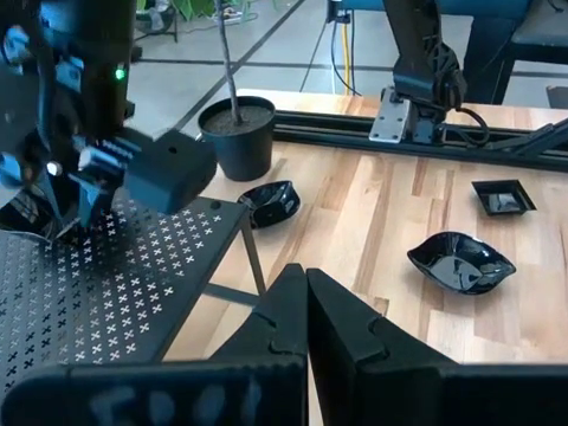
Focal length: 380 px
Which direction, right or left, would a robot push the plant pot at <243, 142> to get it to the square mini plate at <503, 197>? right
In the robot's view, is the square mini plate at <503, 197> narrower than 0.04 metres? no
